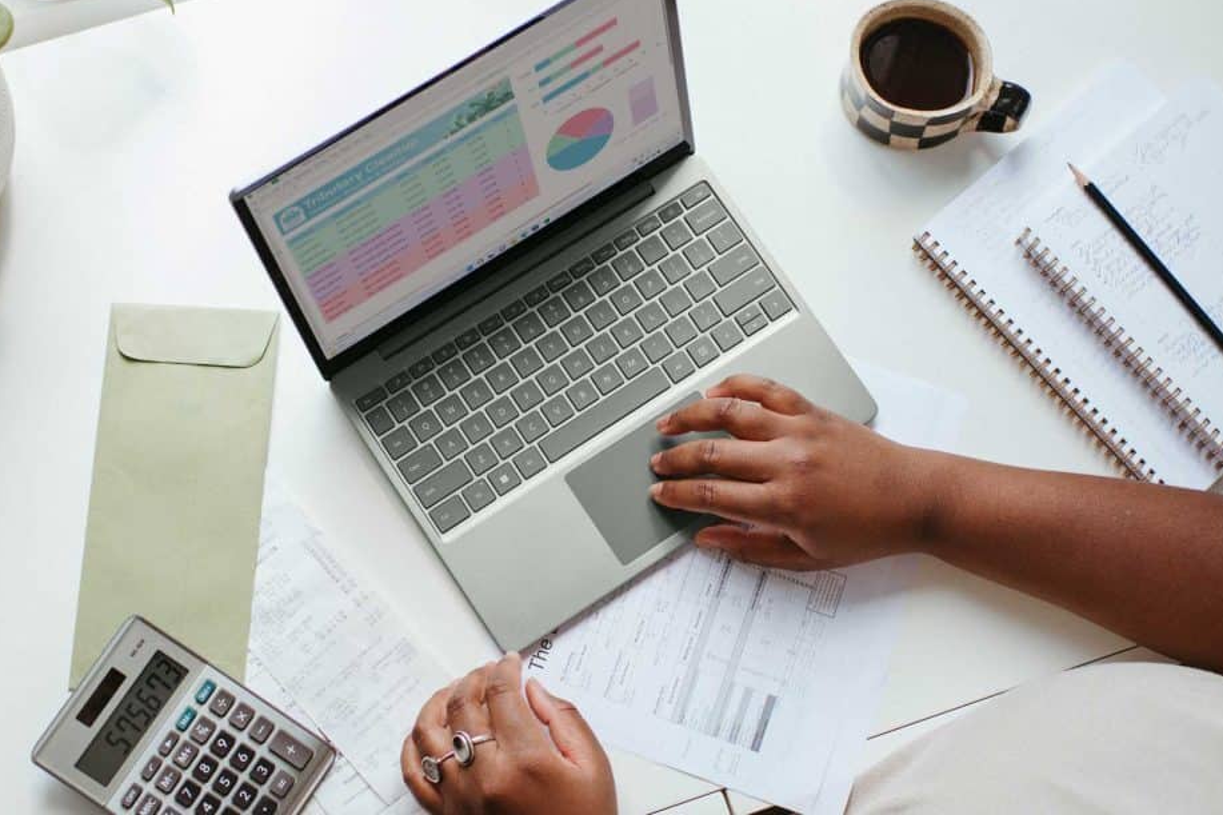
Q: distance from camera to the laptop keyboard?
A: 1.182 meters
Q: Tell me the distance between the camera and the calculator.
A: 1.106 meters
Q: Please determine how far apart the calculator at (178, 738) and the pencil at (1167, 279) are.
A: 0.695 meters
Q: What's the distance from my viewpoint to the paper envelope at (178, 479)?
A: 1.159 meters
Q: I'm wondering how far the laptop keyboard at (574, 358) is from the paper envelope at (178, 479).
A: 0.261 meters
